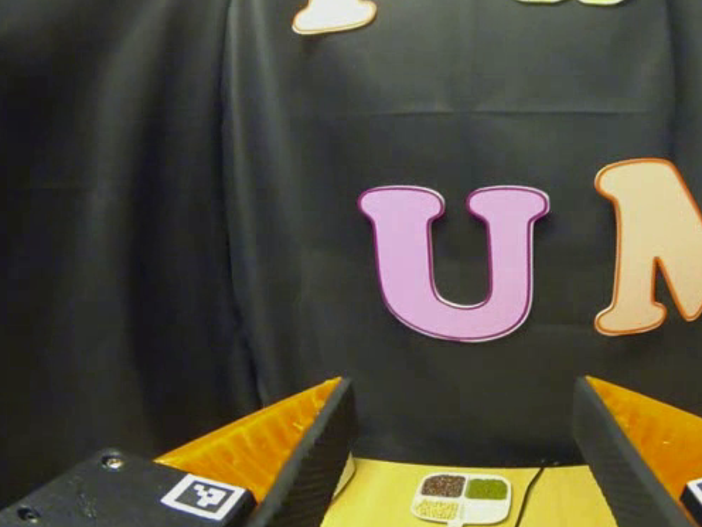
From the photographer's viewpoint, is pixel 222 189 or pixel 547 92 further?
pixel 222 189

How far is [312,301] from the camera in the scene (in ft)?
2.406

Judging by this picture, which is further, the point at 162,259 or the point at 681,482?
the point at 162,259

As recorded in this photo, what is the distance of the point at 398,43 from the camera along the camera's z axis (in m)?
0.598

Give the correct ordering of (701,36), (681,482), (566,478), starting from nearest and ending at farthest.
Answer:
(681,482), (701,36), (566,478)

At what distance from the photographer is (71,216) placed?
1.611 feet

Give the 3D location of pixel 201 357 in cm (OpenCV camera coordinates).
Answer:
(-25.1, 18.2, 71.4)

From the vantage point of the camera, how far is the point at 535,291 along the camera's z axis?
0.602 metres

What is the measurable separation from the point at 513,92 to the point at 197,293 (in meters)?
0.598

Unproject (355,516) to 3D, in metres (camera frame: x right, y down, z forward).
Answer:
(-0.021, 0.450, 0.611)

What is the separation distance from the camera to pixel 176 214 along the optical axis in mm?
672

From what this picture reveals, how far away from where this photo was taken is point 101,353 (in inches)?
20.68

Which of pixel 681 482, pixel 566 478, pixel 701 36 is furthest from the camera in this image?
pixel 566 478

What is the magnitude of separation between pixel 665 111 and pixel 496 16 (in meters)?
0.296

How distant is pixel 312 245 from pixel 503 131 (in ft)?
1.152

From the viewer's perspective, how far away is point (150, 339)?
24.08 inches

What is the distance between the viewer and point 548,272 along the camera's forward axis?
590 mm

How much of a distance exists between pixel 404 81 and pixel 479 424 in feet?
2.055

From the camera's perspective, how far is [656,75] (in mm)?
467

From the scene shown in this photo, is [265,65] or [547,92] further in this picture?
[265,65]

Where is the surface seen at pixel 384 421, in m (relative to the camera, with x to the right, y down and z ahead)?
(0.043, 0.312, 0.746)

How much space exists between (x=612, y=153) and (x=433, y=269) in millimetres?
316

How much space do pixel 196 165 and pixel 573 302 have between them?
0.636 m
